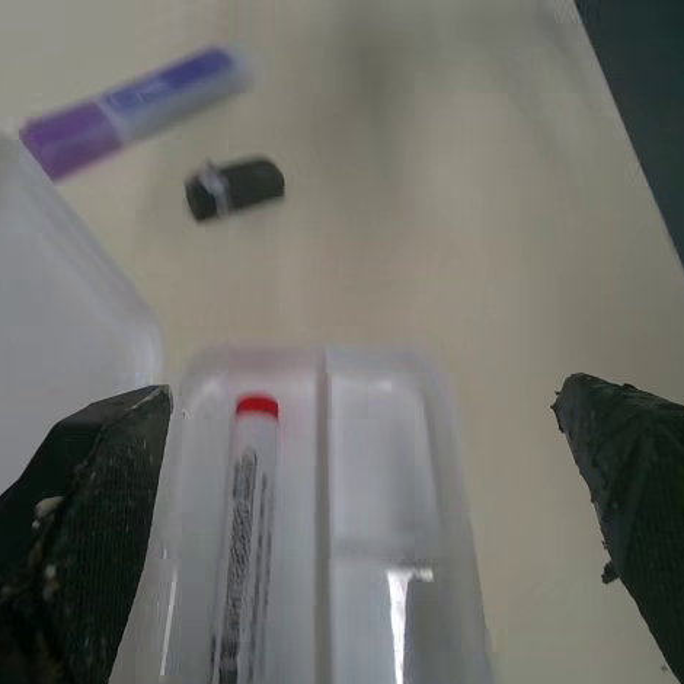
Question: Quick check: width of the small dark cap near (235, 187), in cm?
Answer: about 1.9cm

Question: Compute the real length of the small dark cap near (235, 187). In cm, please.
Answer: about 3.9cm

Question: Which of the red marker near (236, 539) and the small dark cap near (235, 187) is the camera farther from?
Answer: the small dark cap

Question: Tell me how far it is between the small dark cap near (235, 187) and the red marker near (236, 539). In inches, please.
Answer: about 5.4in

